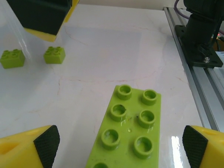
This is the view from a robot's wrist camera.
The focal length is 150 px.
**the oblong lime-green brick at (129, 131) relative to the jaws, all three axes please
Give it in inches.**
right: 0.2, up: 0.5 and back: 0.5

